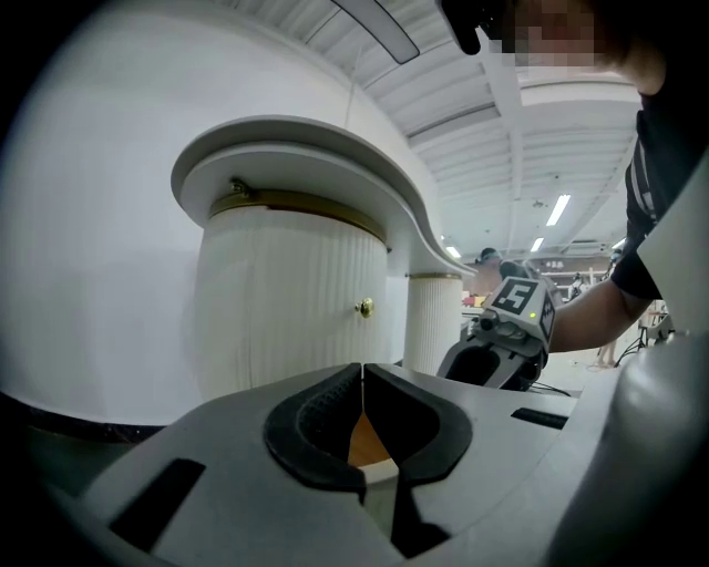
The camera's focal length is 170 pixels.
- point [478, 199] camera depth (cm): 254.9
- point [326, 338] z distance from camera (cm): 19.7
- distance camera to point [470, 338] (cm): 21.4
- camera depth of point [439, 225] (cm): 222.6
